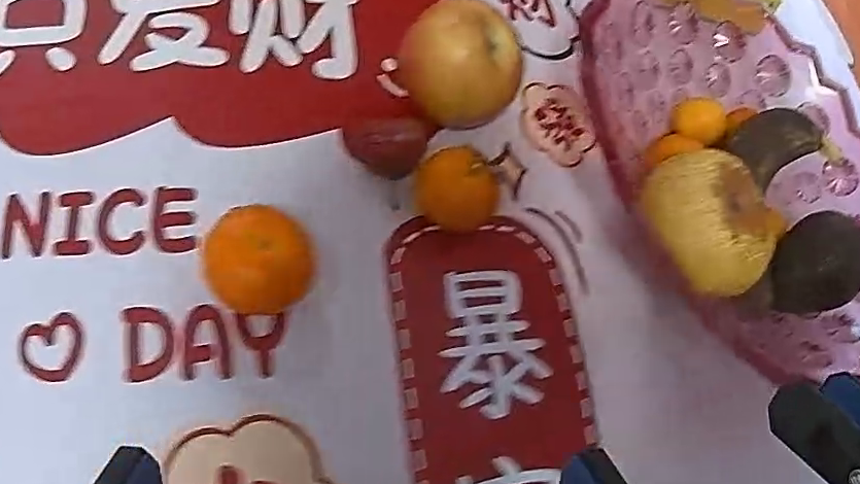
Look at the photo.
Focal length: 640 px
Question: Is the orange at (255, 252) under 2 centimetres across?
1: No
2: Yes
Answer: 1

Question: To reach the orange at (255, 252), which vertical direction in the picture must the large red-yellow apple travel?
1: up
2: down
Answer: 2

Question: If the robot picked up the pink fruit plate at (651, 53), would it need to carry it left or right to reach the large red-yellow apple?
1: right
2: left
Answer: 2

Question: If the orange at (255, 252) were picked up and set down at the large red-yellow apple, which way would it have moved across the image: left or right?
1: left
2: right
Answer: 2

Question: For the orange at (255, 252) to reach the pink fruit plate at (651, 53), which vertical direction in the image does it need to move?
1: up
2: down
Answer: 1

